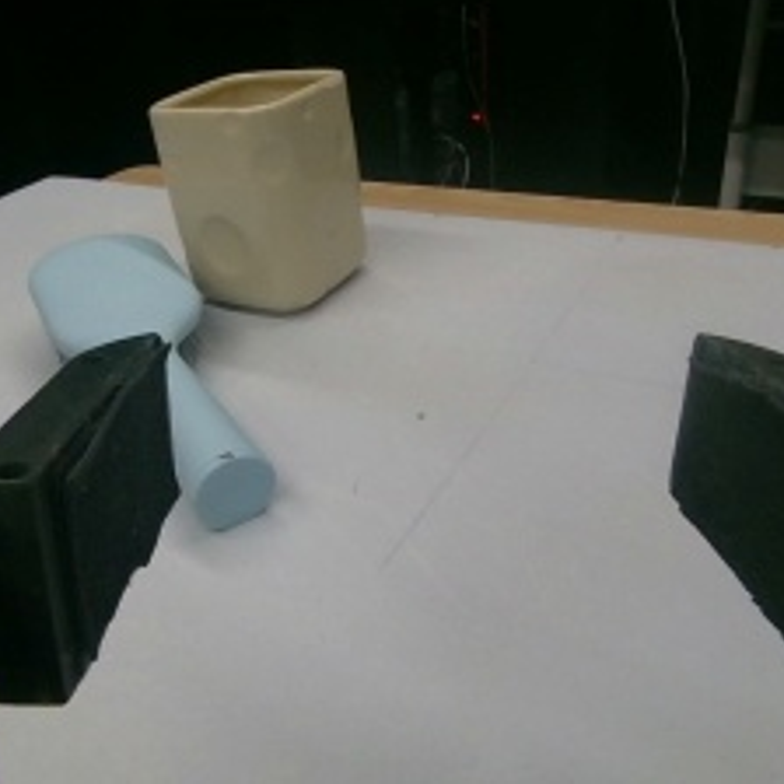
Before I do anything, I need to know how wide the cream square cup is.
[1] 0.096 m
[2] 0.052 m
1

